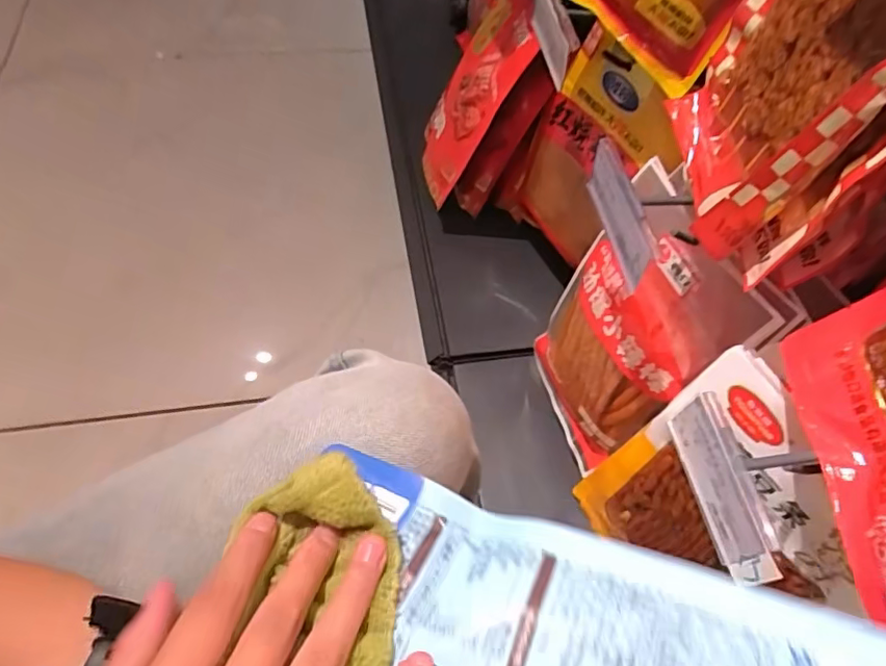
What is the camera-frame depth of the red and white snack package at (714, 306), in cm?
52.1
